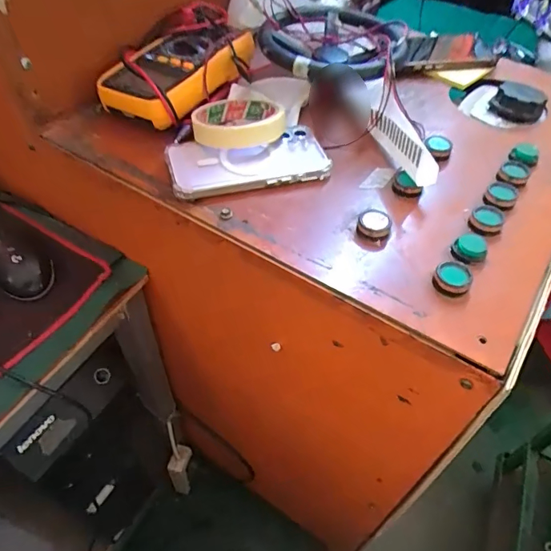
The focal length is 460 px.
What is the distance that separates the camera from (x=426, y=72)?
59.9 cm

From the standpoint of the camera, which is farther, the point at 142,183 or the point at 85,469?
the point at 85,469

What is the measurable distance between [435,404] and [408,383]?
2.7cm

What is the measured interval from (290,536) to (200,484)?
0.223 metres

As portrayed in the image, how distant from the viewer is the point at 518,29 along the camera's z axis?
1078 millimetres

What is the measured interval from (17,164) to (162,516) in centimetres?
77.7

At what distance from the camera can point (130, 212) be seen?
48.6 cm

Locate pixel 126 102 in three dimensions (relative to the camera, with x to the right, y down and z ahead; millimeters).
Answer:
(-149, -174, 466)

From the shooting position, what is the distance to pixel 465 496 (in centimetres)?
103.7

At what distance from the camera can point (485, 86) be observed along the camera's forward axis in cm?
60.3

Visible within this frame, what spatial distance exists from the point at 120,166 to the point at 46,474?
43.5 cm

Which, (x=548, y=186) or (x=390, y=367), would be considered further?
(x=548, y=186)

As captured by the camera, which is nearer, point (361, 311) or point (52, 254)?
point (361, 311)

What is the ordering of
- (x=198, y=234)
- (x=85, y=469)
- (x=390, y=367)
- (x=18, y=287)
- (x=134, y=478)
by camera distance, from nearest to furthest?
1. (x=390, y=367)
2. (x=198, y=234)
3. (x=18, y=287)
4. (x=85, y=469)
5. (x=134, y=478)

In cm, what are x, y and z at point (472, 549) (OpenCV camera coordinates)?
(41.8, 58.0, 95.0)

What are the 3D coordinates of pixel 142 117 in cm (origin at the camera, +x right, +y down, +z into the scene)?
(-13.7, -16.3, 47.8)

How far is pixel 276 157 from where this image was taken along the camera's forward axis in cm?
45.7

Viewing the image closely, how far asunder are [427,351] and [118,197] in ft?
1.106

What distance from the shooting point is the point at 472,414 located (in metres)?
0.357

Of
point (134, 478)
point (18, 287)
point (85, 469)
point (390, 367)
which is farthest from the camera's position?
point (134, 478)

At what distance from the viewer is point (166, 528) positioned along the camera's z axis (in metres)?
0.969

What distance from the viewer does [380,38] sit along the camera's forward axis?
51.6 centimetres

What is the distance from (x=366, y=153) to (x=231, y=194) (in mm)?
159
